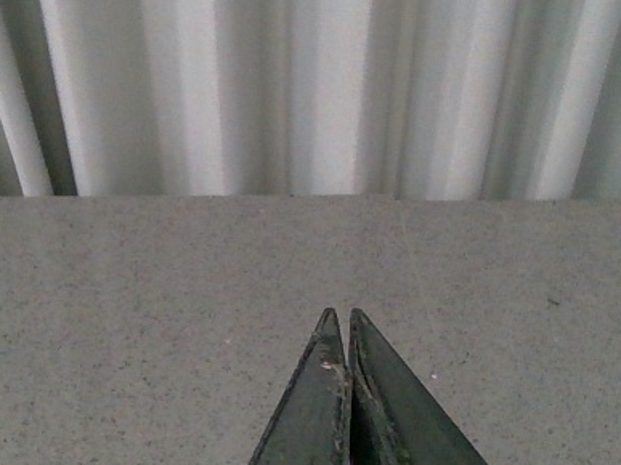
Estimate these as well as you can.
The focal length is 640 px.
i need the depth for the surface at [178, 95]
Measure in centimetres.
62.2 centimetres or so.
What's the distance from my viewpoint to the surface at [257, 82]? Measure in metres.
Estimated at 0.626 metres.
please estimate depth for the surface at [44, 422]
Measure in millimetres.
Its depth is about 419 millimetres.
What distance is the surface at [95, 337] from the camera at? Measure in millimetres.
It's 481 millimetres away.
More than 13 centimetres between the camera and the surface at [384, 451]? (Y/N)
N
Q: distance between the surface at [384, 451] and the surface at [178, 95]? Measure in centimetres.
Looks like 58.8 centimetres.
